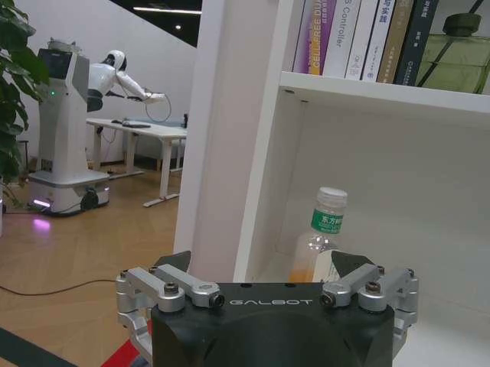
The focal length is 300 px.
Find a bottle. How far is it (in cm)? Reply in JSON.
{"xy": [320, 240], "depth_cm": 41.4}
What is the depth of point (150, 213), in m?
2.808
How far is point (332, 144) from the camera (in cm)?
60.4
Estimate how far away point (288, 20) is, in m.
0.367
